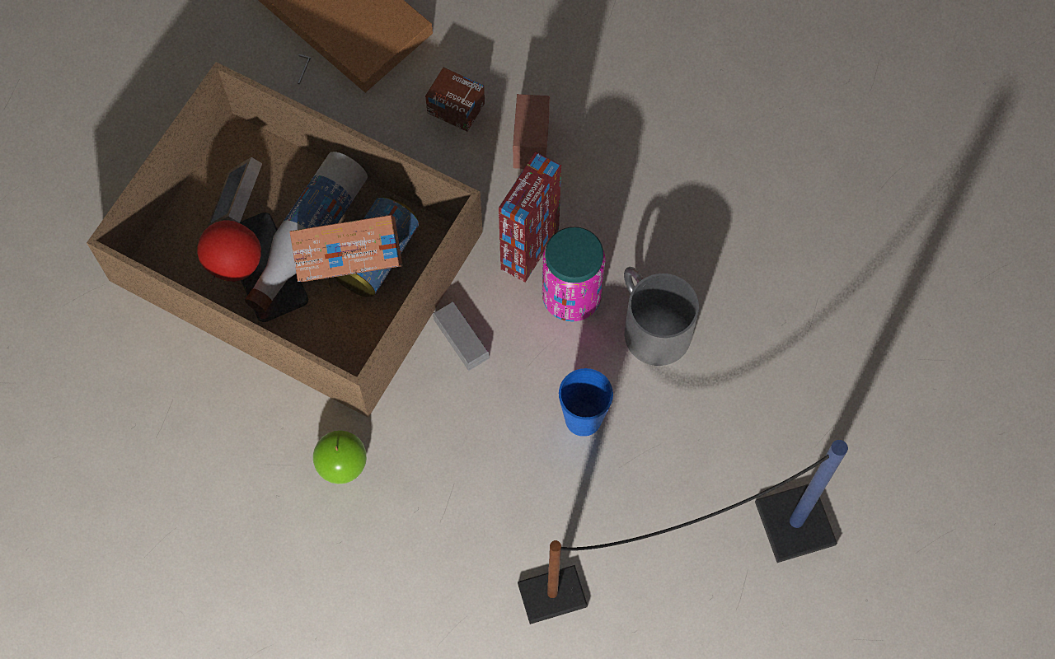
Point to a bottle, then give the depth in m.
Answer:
(308, 213), 2.075 m

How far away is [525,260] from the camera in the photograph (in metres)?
2.071

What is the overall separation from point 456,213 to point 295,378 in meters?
0.303

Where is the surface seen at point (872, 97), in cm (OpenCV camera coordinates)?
(48.0, -32.3, 224.1)

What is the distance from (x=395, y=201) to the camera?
6.904 ft

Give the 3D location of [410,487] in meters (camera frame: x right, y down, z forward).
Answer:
(-0.148, 0.199, 2.031)

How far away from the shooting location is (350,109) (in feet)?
7.331

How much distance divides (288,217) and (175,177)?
18.9cm

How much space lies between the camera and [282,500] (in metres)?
2.024

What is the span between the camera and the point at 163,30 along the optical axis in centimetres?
228.2

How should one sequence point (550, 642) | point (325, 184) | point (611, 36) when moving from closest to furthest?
point (550, 642) < point (325, 184) < point (611, 36)

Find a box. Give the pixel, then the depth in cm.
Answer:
(530, 128), 215.2 cm

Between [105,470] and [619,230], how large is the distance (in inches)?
29.13

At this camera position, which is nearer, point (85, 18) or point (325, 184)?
point (325, 184)

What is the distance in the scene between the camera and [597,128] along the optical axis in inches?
87.51

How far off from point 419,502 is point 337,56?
64.6 centimetres

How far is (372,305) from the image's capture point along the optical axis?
2.121 metres

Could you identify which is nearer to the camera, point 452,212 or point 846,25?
point 452,212

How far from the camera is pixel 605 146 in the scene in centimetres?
221.3
